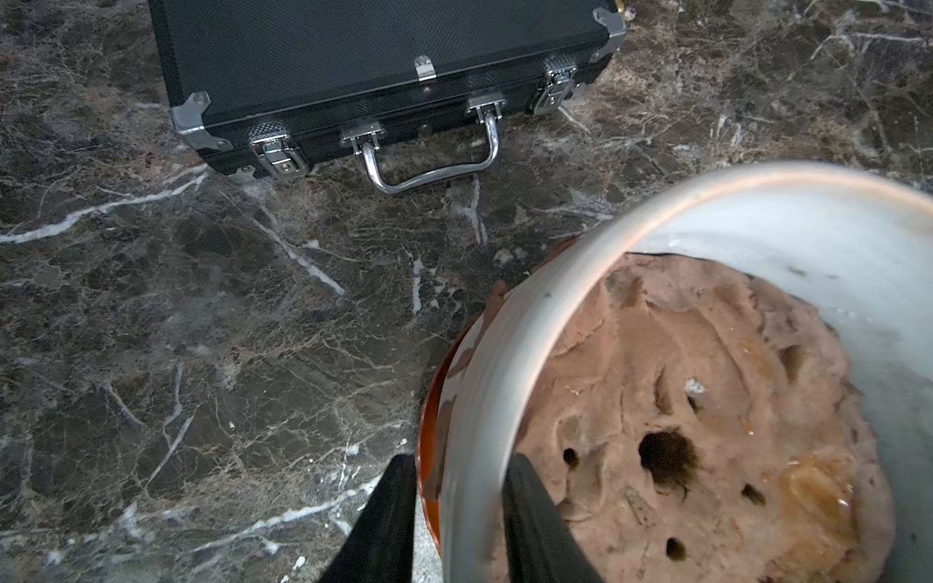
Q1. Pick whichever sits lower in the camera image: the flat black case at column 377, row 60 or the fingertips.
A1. the fingertips

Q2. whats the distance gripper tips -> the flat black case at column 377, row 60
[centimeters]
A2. 21.6

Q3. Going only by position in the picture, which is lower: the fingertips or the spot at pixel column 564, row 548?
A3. the spot at pixel column 564, row 548

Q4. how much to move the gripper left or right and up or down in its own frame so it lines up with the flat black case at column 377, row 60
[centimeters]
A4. left by 5.0, then up by 11.2

